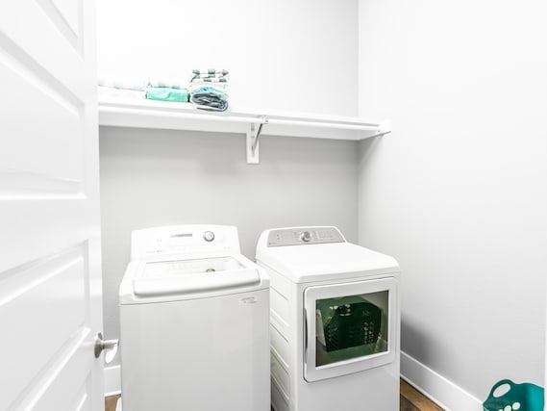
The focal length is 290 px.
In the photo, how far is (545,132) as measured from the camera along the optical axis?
3.92 feet

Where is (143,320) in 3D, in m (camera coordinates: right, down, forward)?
(-0.52, 0.46, 1.15)

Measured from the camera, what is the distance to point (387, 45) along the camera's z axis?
2.00 meters

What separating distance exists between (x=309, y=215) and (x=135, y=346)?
4.73 ft

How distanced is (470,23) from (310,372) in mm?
1860

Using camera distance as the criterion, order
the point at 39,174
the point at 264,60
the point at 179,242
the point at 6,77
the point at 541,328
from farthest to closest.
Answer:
the point at 264,60
the point at 179,242
the point at 541,328
the point at 39,174
the point at 6,77

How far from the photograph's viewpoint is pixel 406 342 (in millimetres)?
1921

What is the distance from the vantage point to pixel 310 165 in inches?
87.3

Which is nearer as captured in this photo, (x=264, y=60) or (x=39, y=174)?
(x=39, y=174)

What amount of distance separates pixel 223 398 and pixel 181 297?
493mm

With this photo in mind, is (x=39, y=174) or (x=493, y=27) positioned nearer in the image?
(x=39, y=174)

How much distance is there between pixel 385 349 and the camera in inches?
58.7

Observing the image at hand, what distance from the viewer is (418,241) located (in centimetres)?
180

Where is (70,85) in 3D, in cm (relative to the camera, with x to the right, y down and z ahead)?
(-44, -26, 63)

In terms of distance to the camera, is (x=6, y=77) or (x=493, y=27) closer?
(x=6, y=77)

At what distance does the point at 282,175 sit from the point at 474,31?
1.32 m

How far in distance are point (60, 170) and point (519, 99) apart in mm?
1707

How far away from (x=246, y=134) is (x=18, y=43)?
1627 millimetres

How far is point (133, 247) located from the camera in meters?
1.66

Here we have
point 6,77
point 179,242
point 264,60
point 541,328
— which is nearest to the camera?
point 6,77

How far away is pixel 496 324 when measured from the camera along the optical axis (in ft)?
4.57

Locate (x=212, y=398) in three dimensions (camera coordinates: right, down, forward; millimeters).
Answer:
(-262, 831, 1242)

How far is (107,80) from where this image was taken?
5.02ft
